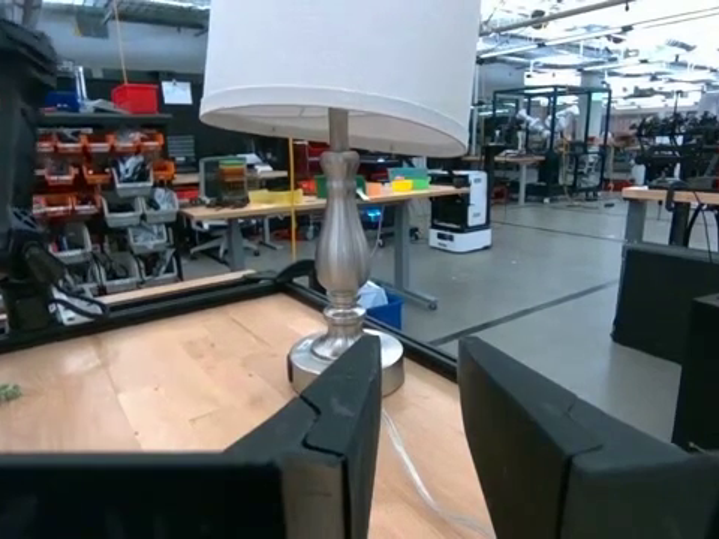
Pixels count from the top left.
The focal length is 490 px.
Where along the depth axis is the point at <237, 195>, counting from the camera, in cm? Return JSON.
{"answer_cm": 257.4}
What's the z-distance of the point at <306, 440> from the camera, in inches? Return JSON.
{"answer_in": 2.4}
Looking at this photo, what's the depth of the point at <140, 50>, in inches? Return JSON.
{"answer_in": 179.5}
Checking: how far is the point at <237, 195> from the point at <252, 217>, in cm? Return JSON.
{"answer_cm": 28.8}
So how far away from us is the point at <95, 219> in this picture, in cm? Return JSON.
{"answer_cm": 206.2}
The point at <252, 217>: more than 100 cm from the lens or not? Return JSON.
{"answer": true}
